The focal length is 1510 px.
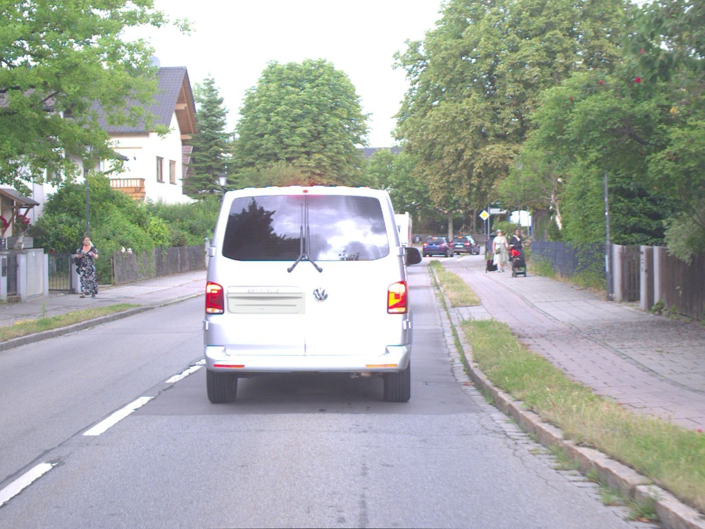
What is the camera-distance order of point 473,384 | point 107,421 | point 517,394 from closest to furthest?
1. point 107,421
2. point 517,394
3. point 473,384

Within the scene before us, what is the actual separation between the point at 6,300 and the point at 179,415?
20.4 meters

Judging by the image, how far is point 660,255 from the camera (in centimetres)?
2662

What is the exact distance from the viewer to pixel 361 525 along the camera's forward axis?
25.9 feet

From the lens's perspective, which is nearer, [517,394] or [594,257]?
[517,394]

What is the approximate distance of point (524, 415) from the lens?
12.5 meters

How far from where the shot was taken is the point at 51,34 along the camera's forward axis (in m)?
29.7

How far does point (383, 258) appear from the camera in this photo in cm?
1280

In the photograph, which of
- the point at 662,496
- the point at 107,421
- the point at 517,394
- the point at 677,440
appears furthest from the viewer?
the point at 517,394

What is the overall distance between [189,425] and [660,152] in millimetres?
10563

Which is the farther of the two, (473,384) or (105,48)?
(105,48)

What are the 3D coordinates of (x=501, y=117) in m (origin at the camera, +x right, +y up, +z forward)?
(6.06, 5.95, 61.42)

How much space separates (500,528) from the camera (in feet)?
26.1

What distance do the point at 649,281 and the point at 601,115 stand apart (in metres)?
11.9

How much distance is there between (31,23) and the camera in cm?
2876

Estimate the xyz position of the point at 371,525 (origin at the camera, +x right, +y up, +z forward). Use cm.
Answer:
(10, -136, 797)

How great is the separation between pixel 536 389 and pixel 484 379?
311 centimetres

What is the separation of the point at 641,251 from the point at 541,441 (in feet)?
64.6

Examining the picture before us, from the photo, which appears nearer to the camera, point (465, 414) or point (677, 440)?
point (677, 440)

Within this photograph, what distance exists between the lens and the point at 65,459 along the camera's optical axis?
34.0ft

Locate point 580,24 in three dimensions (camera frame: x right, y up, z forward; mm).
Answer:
(9119, 9533, 60564)

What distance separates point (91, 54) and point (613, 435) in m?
21.0

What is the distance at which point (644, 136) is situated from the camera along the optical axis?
20.9 meters
